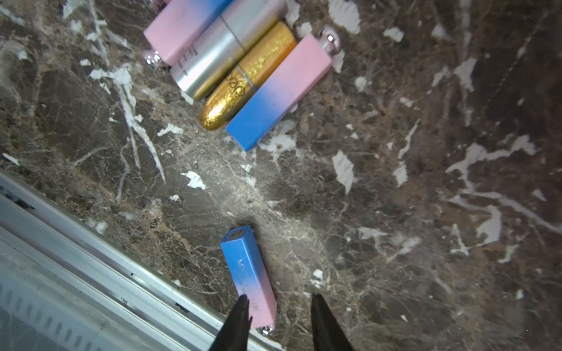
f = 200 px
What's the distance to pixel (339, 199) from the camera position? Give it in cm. 14 centimeters.
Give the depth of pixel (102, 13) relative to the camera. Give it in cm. 13 centimeters.
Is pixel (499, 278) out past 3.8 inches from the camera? Yes.
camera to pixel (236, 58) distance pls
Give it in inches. 5 inches.
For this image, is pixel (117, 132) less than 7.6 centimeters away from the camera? No.
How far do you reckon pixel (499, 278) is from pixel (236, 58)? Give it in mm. 230 millimeters.
